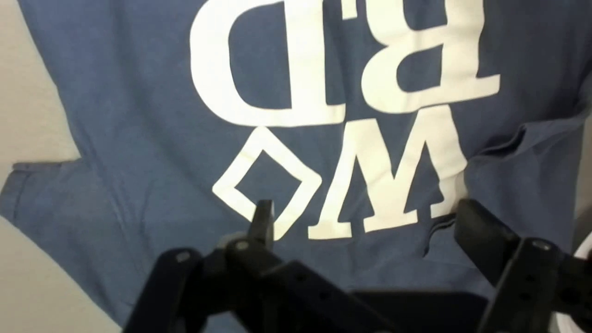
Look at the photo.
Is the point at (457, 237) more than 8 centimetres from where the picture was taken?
Yes.
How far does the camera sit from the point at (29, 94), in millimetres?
It's roughly 279 millimetres from the lens.
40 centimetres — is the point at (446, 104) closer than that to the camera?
Yes.
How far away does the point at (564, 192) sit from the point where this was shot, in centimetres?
Roughly 30 centimetres.
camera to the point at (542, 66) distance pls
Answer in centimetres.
It's roughly 27 centimetres from the lens.
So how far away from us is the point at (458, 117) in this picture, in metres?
0.28 metres.
